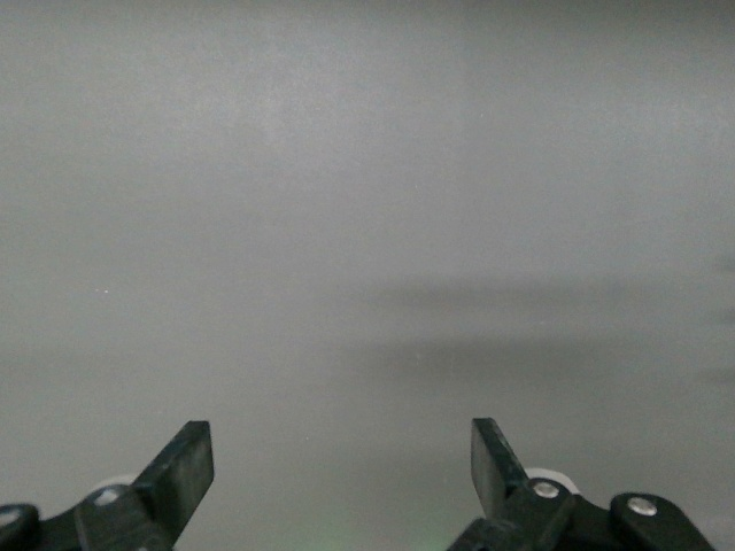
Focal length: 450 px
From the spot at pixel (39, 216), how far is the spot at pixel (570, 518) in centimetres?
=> 61.9
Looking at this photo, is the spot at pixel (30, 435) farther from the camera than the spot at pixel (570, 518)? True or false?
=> True
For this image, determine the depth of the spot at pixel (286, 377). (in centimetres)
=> 56.5
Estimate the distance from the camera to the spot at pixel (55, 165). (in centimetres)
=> 50.6
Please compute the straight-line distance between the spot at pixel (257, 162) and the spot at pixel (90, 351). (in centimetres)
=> 32.4
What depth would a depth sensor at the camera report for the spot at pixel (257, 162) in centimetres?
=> 50.4
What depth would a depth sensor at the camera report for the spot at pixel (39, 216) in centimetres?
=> 51.9
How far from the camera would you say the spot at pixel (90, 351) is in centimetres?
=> 55.9
